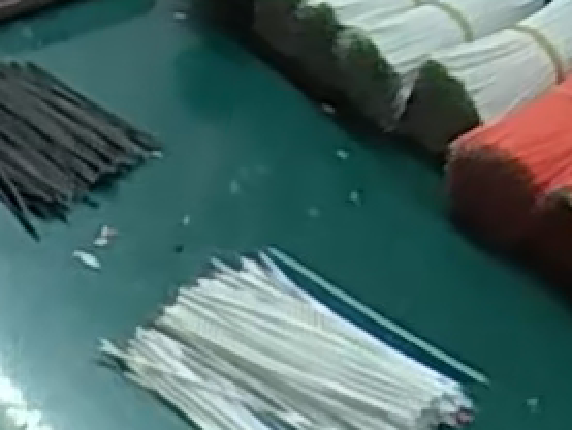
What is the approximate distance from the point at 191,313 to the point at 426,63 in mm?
131

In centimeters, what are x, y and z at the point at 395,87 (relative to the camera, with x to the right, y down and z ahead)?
(3.9, -4.6, 45.6)

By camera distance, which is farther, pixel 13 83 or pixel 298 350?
pixel 13 83

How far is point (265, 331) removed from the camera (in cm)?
38.2

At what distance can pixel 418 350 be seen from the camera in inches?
15.02

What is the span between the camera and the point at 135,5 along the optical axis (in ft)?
1.789

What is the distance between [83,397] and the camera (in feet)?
1.204

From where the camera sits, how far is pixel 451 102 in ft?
1.461

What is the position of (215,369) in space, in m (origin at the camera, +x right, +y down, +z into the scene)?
(-0.021, 0.045, 0.374)

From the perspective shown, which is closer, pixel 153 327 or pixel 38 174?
pixel 153 327

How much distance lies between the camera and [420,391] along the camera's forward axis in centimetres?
36.6

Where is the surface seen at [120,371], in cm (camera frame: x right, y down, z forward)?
(-4.9, 4.7, 37.4)

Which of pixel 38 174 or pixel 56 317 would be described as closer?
pixel 56 317

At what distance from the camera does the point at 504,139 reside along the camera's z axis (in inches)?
16.27

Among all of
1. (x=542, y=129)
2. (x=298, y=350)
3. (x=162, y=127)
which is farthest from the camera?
(x=162, y=127)

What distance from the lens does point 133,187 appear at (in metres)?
0.445

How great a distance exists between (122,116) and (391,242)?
118mm

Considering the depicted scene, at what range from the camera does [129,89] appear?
1.614ft

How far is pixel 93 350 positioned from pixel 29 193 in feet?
0.262

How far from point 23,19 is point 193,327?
0.663 ft

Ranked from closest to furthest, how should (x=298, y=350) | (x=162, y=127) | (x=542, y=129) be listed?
1. (x=298, y=350)
2. (x=542, y=129)
3. (x=162, y=127)

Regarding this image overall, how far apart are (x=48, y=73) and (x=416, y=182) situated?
157 mm
